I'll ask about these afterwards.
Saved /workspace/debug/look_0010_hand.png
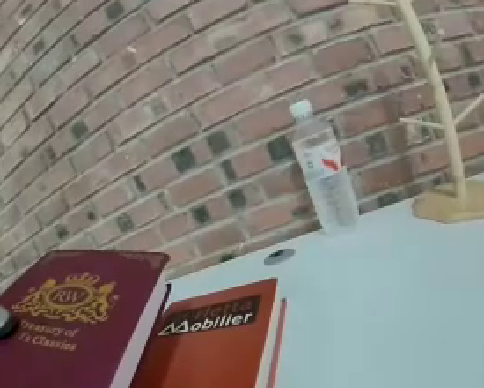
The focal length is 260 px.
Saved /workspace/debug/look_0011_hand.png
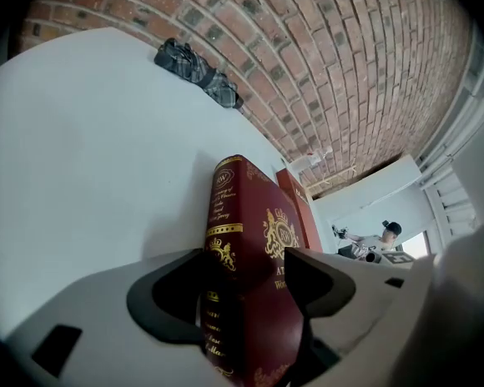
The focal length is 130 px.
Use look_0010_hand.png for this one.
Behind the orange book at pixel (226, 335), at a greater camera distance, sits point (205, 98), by 28.4 centimeters.
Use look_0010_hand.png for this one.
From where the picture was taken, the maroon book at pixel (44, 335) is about 14.5 centimeters away.
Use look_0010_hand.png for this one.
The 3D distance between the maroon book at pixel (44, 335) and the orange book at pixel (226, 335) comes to 16.7 centimeters.
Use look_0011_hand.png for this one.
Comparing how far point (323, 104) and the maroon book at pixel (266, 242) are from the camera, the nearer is the maroon book at pixel (266, 242).
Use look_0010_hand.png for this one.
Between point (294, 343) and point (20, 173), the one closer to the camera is point (294, 343).
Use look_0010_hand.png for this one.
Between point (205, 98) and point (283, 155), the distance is 18.8 centimeters.
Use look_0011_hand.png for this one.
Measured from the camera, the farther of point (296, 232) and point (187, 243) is point (296, 232).
